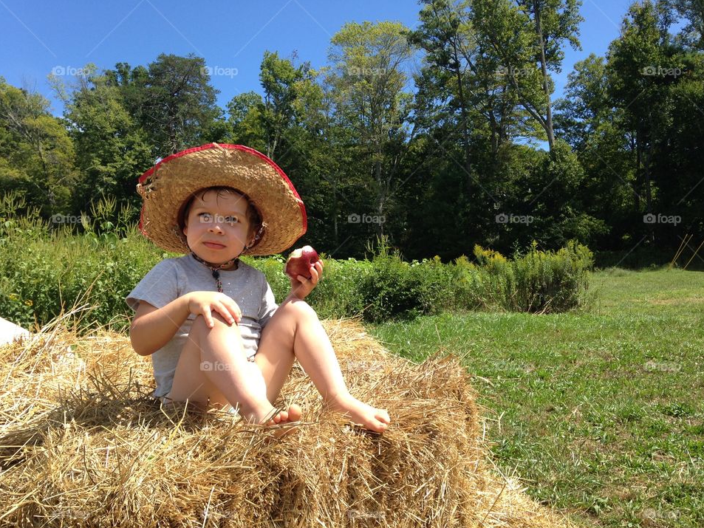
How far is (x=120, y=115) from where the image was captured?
29.3 m

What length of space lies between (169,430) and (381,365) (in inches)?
57.0

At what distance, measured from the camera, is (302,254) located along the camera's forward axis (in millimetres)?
2438

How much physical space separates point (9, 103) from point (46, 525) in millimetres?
42109

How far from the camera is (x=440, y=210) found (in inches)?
1074

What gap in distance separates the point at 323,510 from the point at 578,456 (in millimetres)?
2177

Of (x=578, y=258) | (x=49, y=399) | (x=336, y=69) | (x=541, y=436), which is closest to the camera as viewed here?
(x=49, y=399)

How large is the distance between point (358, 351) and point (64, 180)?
32.6 m

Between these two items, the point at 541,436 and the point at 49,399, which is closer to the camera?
the point at 49,399

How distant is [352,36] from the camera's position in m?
26.6

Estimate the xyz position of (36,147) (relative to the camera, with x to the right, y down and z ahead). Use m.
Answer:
(-18.90, -6.99, 32.71)

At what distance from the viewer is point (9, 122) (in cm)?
3458

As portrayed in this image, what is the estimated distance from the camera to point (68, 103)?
116 ft

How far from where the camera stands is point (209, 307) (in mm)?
1979

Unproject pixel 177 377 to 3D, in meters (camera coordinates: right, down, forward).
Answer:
(-0.68, 0.44, 2.12)

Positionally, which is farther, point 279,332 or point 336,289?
point 336,289

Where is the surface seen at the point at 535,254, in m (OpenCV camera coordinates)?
(3.52, -0.18, 10.49)

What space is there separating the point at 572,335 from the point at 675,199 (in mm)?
21560

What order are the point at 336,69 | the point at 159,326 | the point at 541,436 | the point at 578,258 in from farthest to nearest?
the point at 336,69 > the point at 578,258 > the point at 541,436 > the point at 159,326

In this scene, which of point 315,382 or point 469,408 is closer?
point 315,382

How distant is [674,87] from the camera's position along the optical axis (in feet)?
77.6

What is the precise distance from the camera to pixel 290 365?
2.29 meters

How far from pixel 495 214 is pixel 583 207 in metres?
4.25
